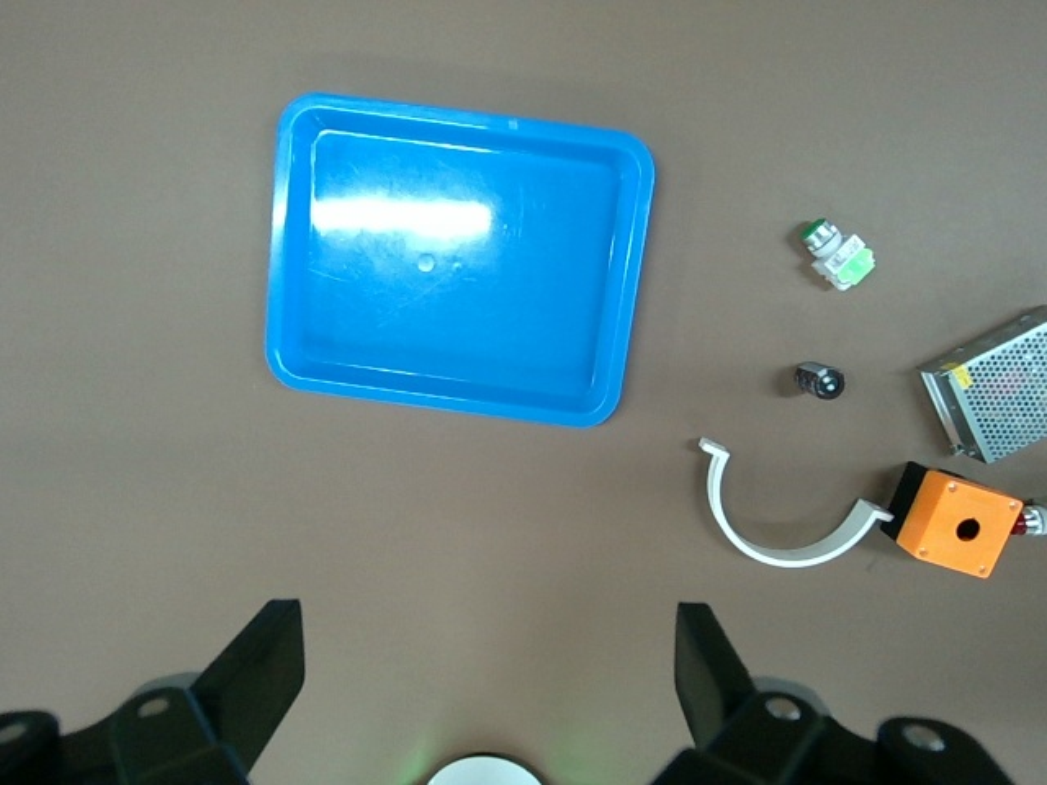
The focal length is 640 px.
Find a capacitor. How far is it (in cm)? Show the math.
Location: (818, 381)
Opposite edges: (793, 374), (844, 387)
Size in pixels = √((844 − 793)² + (387 − 374)²) = 53 px
Real size ≈ 4.5 cm
Distance from the camera = focal length × real size ÷ size in pixels = 640 × 4.5 ÷ 53 = 54.3 cm
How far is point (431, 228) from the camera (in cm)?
58.8
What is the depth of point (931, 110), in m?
0.56
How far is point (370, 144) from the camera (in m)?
0.58
